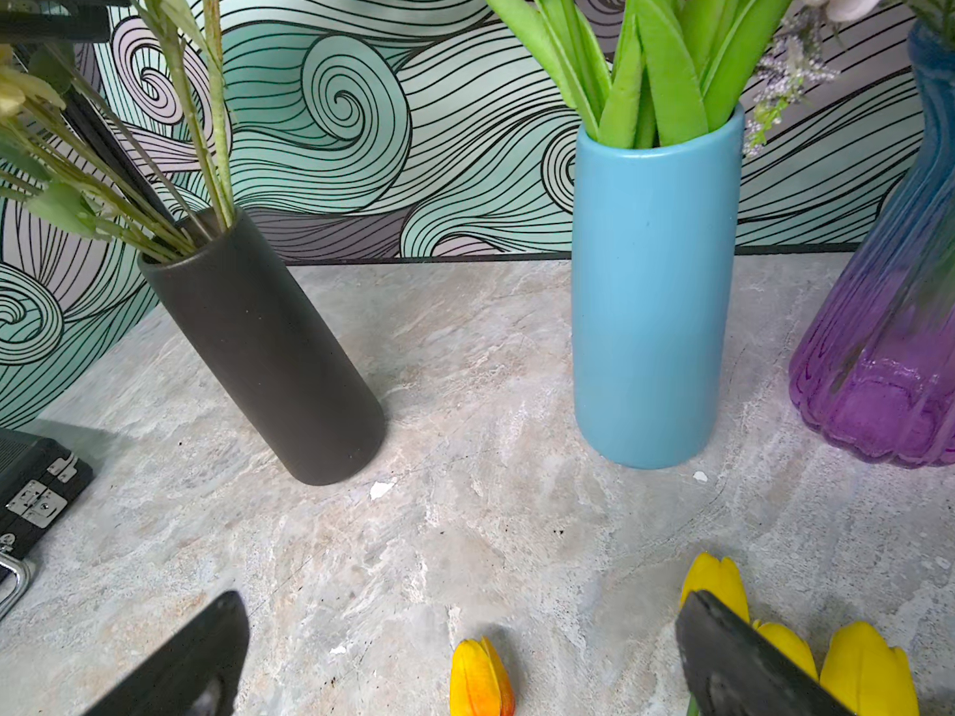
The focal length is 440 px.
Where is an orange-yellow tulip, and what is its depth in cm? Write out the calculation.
Pixel: (481, 695)
Opposite edges: (450, 691), (509, 684)
Size in pixels = sqrt((509 - 450)^2 + (691 - 684)^2) = 59 px
Physical size: about 3.3 cm
Depth = focal length * physical size / size in pixels = 440 * 3.3 / 59 = 24.6 cm
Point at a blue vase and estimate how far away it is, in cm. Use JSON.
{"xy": [655, 199], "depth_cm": 20.2}
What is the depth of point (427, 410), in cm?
42.6
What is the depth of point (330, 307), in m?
0.596
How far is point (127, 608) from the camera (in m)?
0.362
